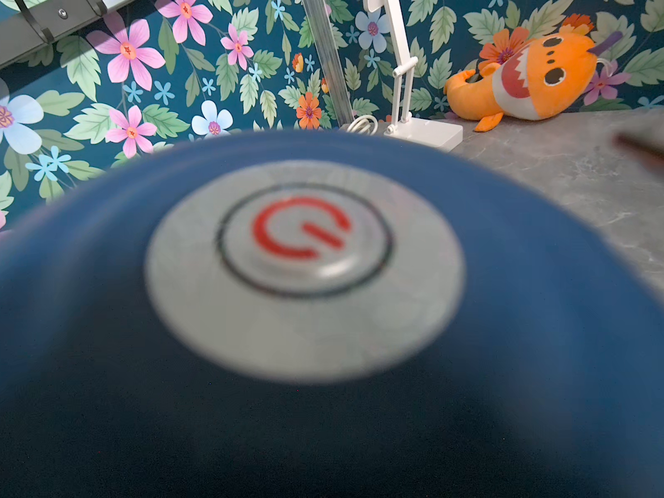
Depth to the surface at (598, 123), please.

It's roughly 449 mm from the lens.

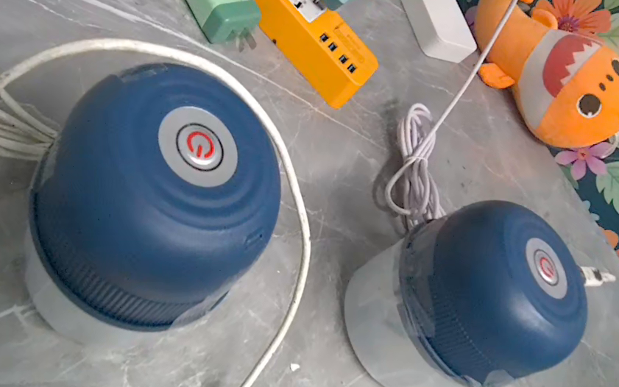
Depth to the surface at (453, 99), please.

It's roughly 498 mm from the lens.

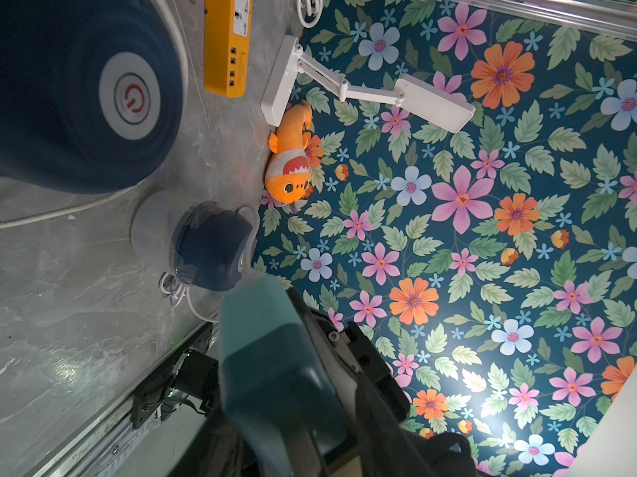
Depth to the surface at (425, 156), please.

It's roughly 644 mm from the lens.

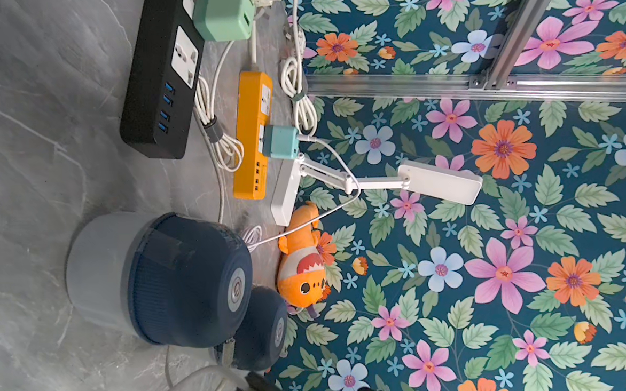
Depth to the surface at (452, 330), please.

It's roughly 748 mm from the lens.

